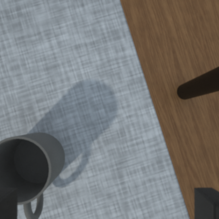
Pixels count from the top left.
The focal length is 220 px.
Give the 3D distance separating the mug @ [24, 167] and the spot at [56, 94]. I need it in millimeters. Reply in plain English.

The spot at [56, 94] lies at a distance from the mug @ [24, 167] of about 133 millimeters.

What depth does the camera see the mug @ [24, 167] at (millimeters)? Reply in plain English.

The z-distance from the camera to the mug @ [24, 167] is 363 millimeters.

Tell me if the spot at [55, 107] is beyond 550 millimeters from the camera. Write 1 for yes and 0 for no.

0

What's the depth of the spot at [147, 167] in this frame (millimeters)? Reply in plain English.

The spot at [147, 167] sits 368 millimeters from the camera.

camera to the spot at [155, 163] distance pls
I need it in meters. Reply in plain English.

The range from the camera to the spot at [155, 163] is 0.368 meters.

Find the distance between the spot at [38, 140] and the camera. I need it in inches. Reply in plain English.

From the viewpoint of this photo, the spot at [38, 140] is 11.5 inches away.

